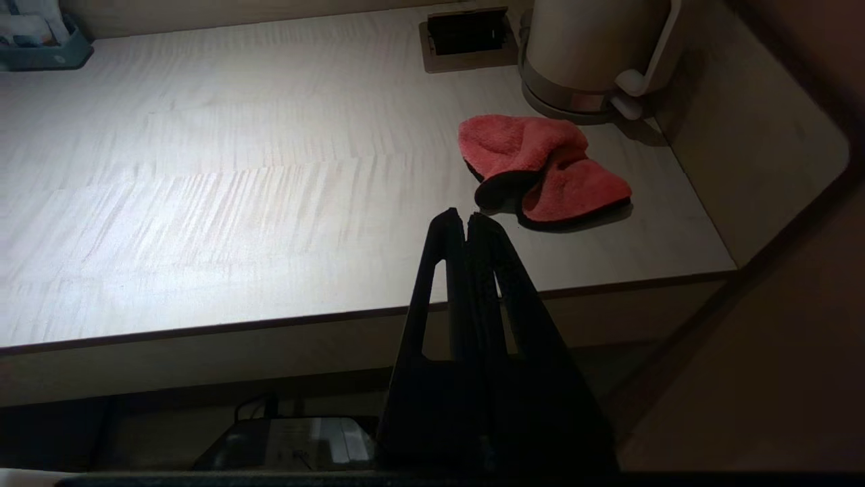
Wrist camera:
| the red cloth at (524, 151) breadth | 0.158 metres |
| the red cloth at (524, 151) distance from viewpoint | 0.432 metres |
